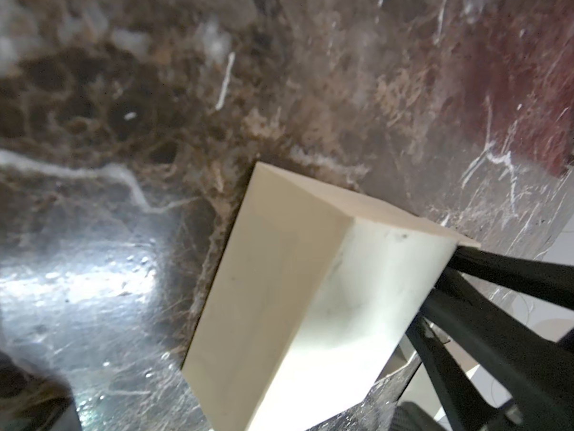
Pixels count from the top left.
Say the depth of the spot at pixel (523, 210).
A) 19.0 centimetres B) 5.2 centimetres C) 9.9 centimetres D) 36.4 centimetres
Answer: D)
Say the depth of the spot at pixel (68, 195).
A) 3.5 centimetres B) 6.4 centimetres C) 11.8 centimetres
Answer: B)
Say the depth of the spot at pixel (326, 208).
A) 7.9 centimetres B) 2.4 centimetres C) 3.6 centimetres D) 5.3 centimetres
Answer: A)
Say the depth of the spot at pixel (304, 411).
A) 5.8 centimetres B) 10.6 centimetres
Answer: B)
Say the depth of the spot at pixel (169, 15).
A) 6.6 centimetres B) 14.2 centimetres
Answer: A)
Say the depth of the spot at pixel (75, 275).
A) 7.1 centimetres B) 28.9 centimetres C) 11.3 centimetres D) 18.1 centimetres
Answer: A)
